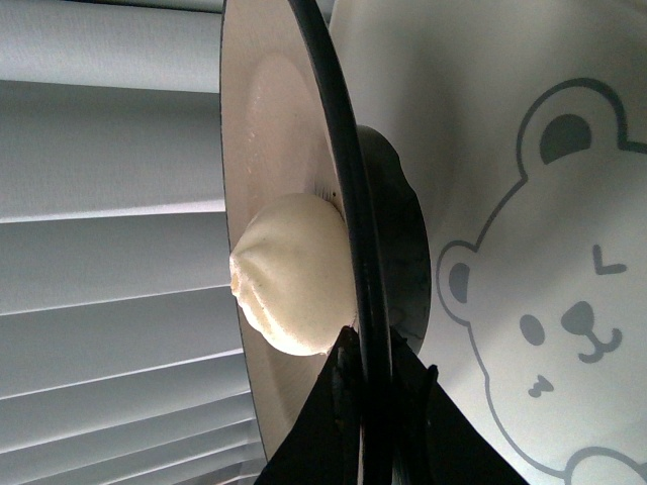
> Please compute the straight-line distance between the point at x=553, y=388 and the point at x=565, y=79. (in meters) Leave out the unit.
0.093
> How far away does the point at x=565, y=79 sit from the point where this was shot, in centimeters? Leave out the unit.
11.4
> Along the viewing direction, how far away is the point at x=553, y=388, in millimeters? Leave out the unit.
126
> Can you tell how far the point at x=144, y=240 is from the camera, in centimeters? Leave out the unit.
38.8
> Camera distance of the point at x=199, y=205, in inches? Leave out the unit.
13.3
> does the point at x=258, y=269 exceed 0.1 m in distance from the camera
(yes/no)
Yes.
